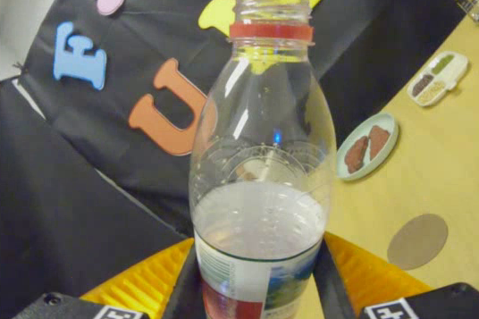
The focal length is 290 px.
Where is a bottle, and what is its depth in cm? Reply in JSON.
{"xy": [262, 170], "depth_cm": 9.1}
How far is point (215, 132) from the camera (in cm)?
9.5
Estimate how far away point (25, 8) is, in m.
1.22
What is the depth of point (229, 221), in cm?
9.5
